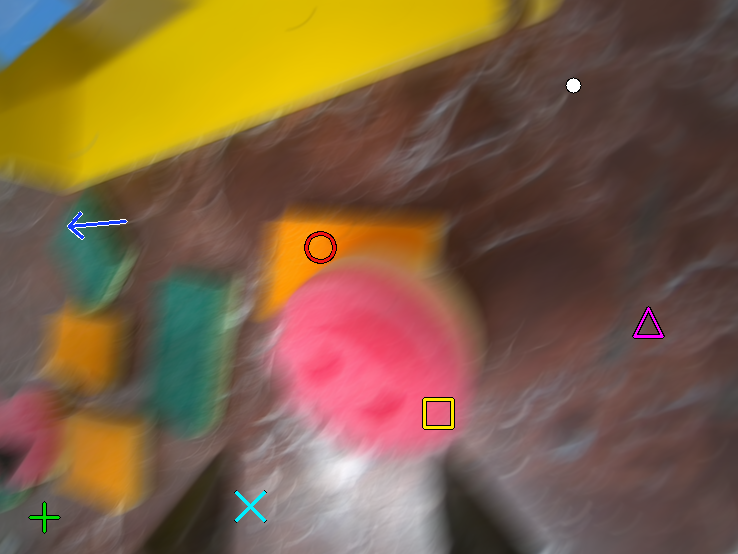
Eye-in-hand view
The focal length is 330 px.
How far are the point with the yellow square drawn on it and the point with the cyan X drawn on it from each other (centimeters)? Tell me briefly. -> Around 19.2 cm, point to point.
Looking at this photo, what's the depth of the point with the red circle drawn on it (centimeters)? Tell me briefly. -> Around 22.0 cm.
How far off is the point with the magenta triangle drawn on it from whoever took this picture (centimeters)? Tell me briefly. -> Approximately 17.3 cm.
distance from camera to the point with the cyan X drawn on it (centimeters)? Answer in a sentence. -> Its depth is about 25.3 cm.
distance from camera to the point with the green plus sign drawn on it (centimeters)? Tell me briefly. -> About 37.2 cm.
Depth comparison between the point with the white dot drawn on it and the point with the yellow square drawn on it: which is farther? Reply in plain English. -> Looks like the point with the white dot drawn on it.
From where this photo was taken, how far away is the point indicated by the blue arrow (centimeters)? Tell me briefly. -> Depth: 35.0 cm.
